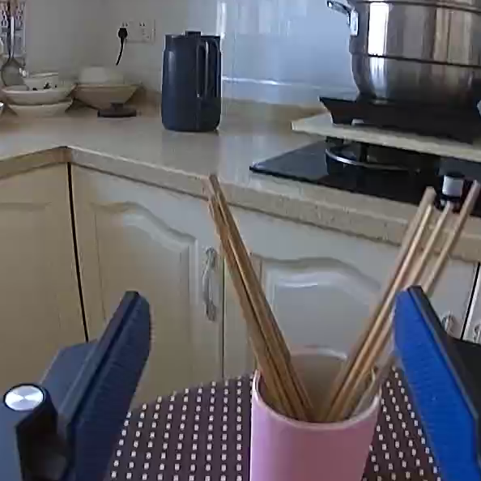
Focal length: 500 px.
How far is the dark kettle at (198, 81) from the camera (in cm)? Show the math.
Physical size: about 13.8 cm
Edges: (161, 81), (221, 82)
Size in pixels = sqrt((221 - 161)^2 + (82 - 81)^2) = 60 px
Depth = focal length * physical size / size in pixels = 500 * 13.8 / 60 = 115.0 cm
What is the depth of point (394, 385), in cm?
43.3
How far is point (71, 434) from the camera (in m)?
0.07
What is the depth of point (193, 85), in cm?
109.5
